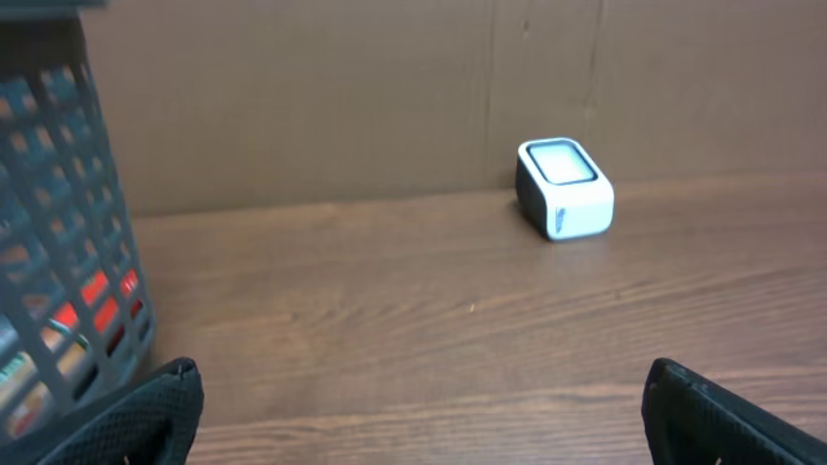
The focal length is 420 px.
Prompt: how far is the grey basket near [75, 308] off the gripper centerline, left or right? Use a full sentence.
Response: Measured sideways from the fingers, the position of the grey basket near [75, 308] is 19.4cm to the left.

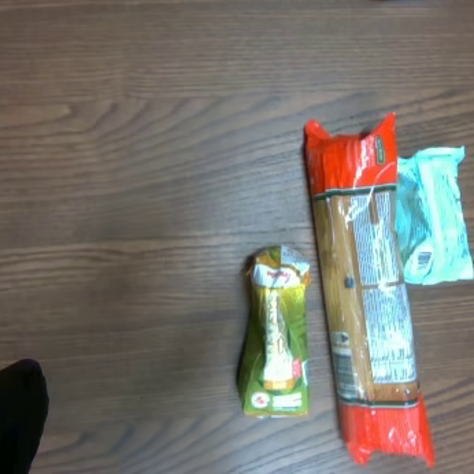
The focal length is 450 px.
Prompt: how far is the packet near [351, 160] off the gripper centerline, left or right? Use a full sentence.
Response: Measured sideways from the fingers, the position of the packet near [351, 160] is 6.5cm to the right.

